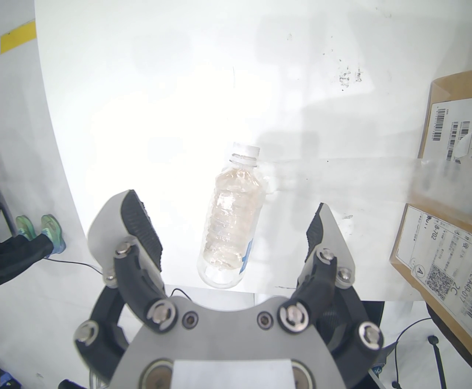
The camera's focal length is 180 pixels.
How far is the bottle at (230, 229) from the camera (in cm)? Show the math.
True size ≈ 18.3 cm
Edge pixels: (217, 287), (249, 146)
Size in pixels = √((249 − 217)² + (287 − 146)²) = 145 px
Distance from the camera = focal length × true size ÷ size in pixels = 180 × 18.3 ÷ 145 = 22.7 cm
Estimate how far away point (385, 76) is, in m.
0.18
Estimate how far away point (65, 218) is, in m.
1.08
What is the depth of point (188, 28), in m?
0.19
